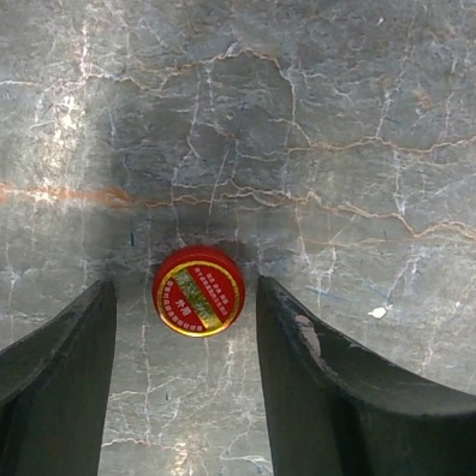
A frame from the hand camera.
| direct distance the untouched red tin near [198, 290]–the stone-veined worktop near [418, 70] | 8.1 cm. |
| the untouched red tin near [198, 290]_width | 2.5 cm. |
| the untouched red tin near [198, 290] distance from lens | 14.2 cm. |
